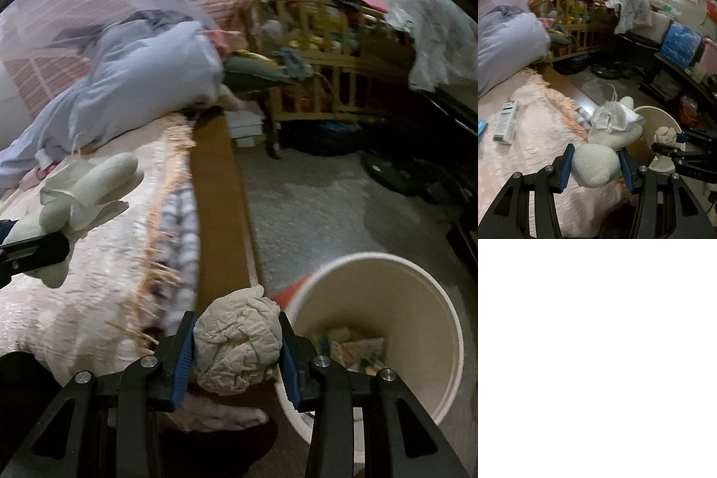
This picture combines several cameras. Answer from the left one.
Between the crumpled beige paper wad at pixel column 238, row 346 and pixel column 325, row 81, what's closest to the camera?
crumpled beige paper wad at pixel column 238, row 346
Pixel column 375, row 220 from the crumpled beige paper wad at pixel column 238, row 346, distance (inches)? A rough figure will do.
34
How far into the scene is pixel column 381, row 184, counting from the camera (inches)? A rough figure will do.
35
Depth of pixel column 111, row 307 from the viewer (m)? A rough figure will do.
0.18
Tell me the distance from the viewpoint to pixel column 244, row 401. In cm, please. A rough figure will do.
18
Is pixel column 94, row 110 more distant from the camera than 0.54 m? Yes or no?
no
